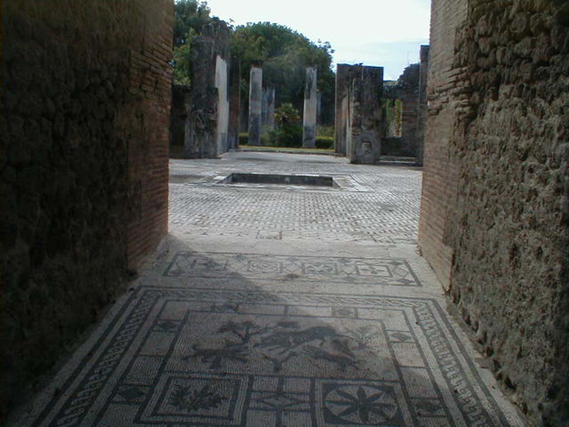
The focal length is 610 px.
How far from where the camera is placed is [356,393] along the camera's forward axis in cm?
292

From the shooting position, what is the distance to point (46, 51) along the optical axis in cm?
262

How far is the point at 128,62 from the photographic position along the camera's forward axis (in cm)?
393

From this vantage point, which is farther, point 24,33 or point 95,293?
point 95,293

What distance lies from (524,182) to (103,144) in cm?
227

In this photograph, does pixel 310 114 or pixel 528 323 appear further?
pixel 310 114

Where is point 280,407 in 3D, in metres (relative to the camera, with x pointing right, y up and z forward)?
(-0.02, -0.87, 2.77)

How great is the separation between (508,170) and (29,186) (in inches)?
87.3

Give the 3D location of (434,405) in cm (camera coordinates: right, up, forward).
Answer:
(69, -89, 283)

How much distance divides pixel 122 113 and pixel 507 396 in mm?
2734

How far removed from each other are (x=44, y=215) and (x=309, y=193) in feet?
26.4

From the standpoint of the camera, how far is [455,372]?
10.3 ft

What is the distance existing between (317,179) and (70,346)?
10.5m

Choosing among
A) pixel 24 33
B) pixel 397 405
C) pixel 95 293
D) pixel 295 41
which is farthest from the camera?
pixel 295 41

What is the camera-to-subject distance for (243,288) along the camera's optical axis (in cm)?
426

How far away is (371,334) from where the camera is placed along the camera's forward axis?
3.59 meters

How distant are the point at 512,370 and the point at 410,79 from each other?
68.6ft

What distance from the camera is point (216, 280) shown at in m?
4.41

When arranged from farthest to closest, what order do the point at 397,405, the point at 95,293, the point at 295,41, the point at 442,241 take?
the point at 295,41 > the point at 442,241 > the point at 95,293 > the point at 397,405

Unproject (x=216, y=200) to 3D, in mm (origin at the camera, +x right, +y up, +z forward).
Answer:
(-982, 182, 8906)

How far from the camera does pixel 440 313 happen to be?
394cm

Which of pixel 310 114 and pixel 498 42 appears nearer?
pixel 498 42

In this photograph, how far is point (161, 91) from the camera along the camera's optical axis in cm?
488
